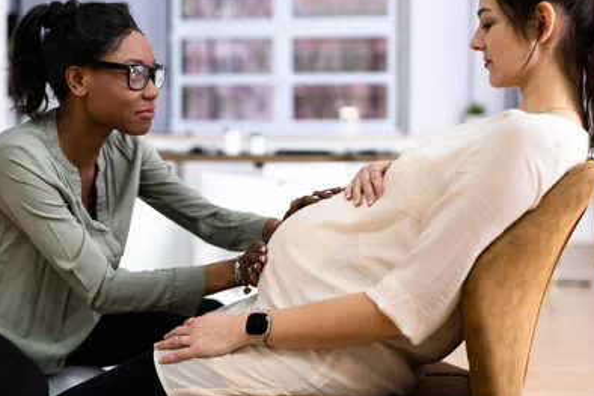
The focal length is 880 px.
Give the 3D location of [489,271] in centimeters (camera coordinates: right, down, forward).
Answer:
(27, 10, 124)

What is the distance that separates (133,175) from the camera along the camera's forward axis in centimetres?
192

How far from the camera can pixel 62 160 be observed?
66.8 inches

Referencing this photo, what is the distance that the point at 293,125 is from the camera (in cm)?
896

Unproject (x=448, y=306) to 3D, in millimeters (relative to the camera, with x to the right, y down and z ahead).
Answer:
(215, 154, 1256)

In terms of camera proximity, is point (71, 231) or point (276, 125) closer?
point (71, 231)

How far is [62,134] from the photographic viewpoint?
68.8 inches

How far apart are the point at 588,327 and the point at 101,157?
131 inches

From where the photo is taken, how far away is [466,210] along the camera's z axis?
1219mm

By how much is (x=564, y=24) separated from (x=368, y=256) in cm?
47

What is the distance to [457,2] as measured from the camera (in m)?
8.24

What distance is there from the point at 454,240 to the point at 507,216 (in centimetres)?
8

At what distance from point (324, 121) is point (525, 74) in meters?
7.58

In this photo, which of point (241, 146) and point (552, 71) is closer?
point (552, 71)

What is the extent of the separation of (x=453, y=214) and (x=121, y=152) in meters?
0.93

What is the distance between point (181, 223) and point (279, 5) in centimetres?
703

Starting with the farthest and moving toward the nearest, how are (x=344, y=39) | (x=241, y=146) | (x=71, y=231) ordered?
(x=344, y=39), (x=241, y=146), (x=71, y=231)

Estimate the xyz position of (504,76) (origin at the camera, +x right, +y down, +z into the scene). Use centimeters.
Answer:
(33, -20, 142)

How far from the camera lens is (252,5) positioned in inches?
351

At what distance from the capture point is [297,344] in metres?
1.29

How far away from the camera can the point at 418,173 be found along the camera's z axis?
132 cm

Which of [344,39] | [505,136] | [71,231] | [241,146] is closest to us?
[505,136]
